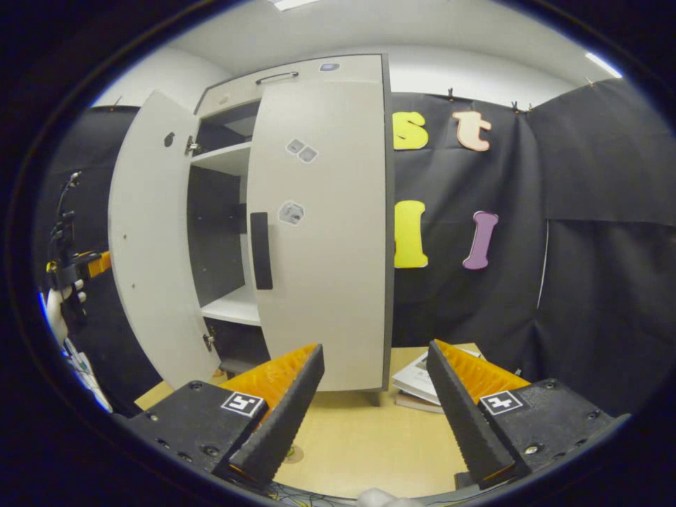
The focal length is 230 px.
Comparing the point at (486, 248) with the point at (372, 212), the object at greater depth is the point at (486, 248).
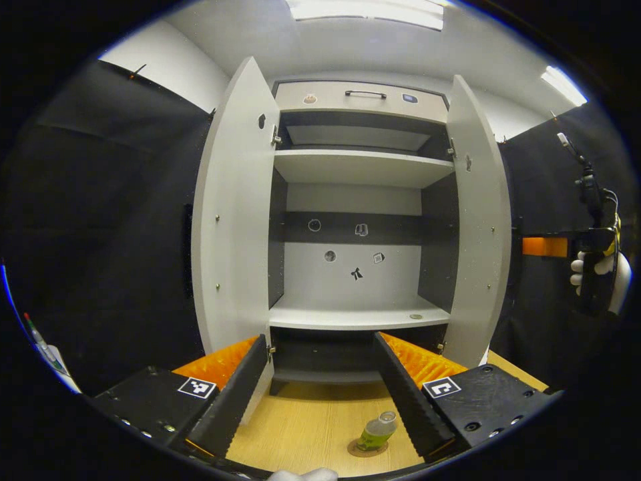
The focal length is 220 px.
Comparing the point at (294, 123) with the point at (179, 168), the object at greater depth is the point at (179, 168).
